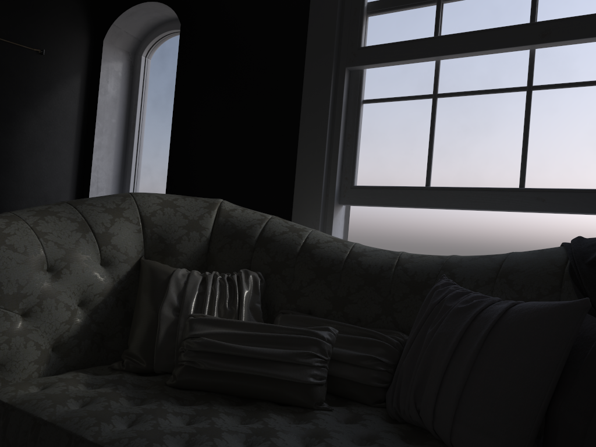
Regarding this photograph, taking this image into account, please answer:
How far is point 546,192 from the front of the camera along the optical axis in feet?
7.28

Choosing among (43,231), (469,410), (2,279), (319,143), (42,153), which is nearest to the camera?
(469,410)

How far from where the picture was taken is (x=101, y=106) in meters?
4.01

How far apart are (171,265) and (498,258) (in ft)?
4.25

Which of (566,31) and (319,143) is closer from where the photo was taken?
(566,31)

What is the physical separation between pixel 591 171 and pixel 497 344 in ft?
3.99

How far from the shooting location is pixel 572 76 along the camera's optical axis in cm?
222

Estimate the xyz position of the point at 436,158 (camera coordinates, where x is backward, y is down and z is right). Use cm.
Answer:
(-251, -37, 67)

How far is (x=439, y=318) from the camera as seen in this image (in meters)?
1.54

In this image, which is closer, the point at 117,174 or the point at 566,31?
the point at 566,31

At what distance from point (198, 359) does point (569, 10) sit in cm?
207

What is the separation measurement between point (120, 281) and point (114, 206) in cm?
32

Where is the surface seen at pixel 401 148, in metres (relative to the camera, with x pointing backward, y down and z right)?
(-2.61, -0.43, 0.53)

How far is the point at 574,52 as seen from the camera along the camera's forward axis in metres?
2.22

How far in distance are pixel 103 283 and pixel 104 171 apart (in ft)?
7.60

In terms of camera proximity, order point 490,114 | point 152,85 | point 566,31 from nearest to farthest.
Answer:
1. point 566,31
2. point 490,114
3. point 152,85

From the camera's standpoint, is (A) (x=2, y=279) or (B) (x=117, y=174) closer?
(A) (x=2, y=279)

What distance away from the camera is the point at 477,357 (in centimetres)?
135

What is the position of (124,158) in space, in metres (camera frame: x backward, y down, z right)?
(-4.22, -0.62, -1.42)

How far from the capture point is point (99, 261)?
6.64 ft

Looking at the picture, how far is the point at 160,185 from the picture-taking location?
405 cm

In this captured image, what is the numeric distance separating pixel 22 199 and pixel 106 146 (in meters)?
0.77

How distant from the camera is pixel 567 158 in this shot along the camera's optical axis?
2.21m
